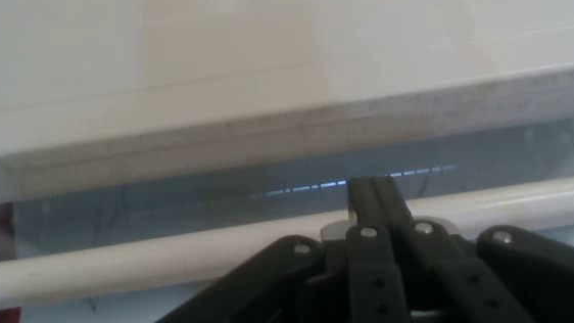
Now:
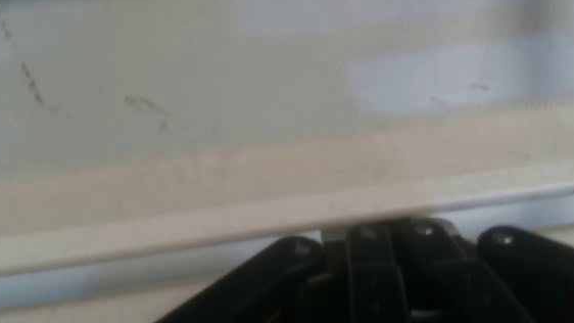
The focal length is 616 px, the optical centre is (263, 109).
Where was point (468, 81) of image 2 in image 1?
out of view
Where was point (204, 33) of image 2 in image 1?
out of view
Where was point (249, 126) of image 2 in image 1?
out of view
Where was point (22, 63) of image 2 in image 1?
out of view
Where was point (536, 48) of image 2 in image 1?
out of view
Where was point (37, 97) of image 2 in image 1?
out of view
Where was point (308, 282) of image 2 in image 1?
moved
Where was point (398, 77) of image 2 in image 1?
out of view
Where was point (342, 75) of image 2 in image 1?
out of view
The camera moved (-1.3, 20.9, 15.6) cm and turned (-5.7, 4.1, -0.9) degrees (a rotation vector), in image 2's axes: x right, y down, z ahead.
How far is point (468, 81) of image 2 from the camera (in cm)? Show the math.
In image 1: out of view, so can't triangulate
Estimated depth ≈ 34.4 cm
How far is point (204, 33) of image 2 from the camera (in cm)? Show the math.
In image 1: out of view, so can't triangulate
Estimated depth ≈ 35.7 cm
